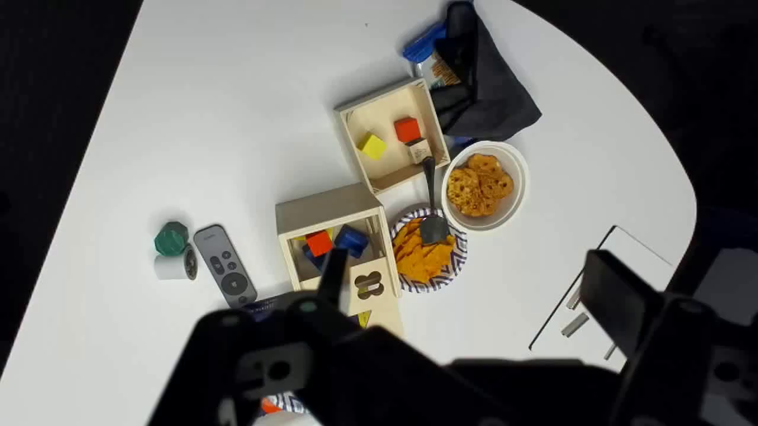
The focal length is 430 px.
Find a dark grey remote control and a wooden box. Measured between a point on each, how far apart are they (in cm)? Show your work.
Dark grey remote control: at (214, 246), depth ≈ 65.9 cm
Wooden box: at (369, 114), depth ≈ 66.2 cm
Gap across the image ≈ 30.9 cm
Depth gap = 66.2 - 65.9 = 0.3 cm
Total distance = √(gap across the image² + depth gap²) = √(30.9² + 0.3²) = 30.9 cm
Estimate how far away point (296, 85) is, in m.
0.624
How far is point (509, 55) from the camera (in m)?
0.689
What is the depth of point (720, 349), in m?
0.109
